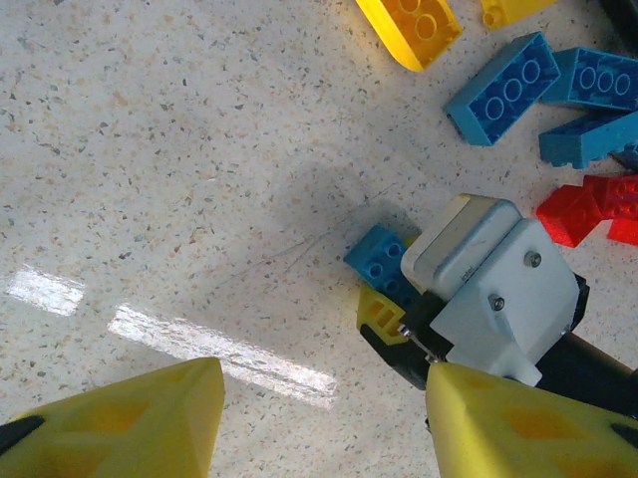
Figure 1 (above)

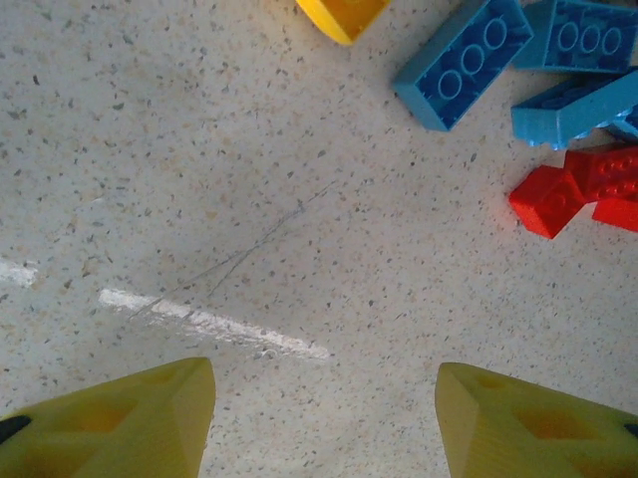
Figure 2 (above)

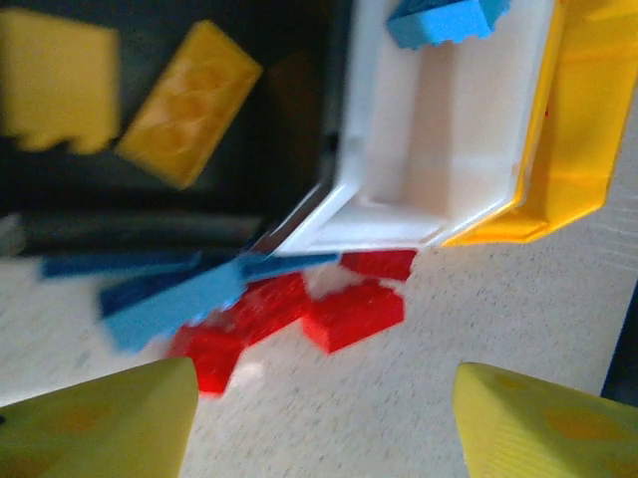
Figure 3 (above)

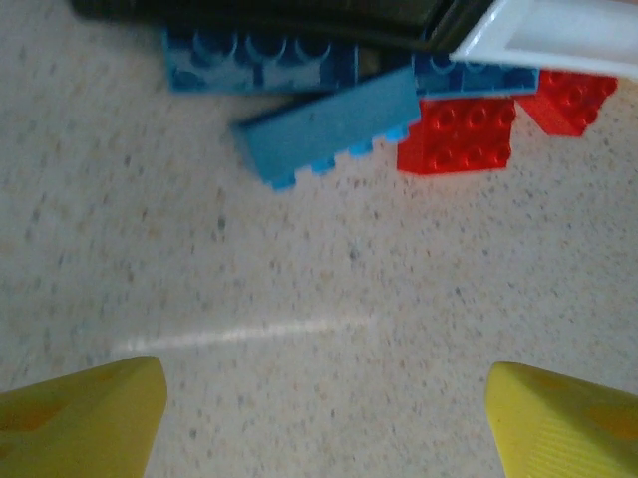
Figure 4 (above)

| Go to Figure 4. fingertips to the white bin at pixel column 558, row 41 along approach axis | 96 mm |
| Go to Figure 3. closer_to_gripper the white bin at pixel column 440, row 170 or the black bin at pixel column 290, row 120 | The black bin |
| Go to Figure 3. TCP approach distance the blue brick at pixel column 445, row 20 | 172 mm |
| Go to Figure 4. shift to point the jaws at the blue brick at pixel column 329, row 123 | 1 mm to the right and 48 mm up |
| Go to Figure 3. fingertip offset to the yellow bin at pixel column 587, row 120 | 192 mm to the right, 22 mm up and 226 mm forward |
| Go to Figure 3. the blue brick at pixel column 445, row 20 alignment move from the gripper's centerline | 63 mm to the right and 83 mm up |
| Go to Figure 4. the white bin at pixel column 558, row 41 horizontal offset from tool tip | 87 mm to the right |
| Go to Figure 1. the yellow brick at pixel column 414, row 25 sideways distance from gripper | 45 mm to the right |
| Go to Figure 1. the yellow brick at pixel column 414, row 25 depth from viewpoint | 199 mm |
